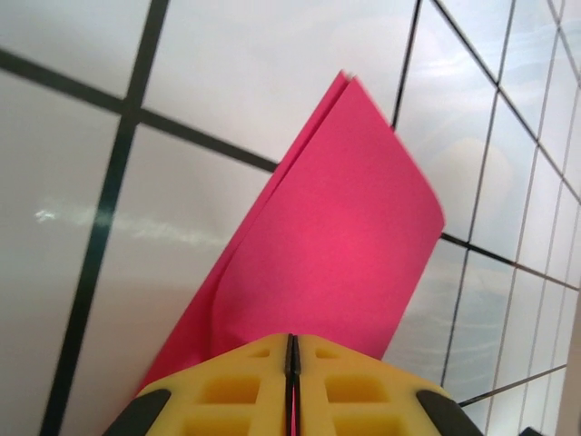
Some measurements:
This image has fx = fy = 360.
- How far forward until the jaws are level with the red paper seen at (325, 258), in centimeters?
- That'd be 4.0 cm.
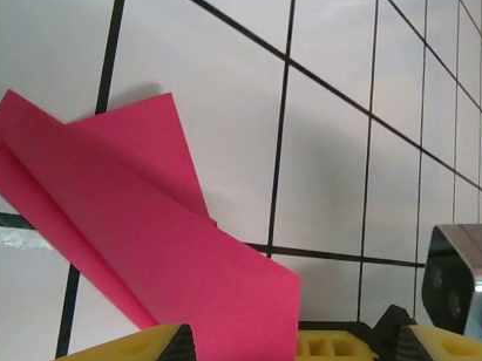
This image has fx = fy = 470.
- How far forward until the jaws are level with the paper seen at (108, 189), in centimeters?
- That'd be 6.3 cm.
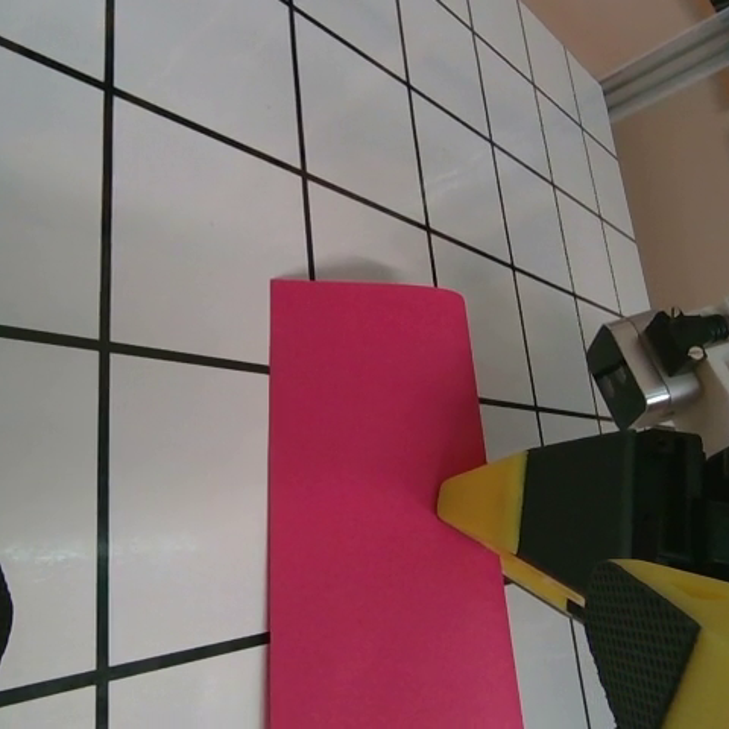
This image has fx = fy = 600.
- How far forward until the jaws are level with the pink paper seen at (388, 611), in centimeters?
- That'd be 10.3 cm.
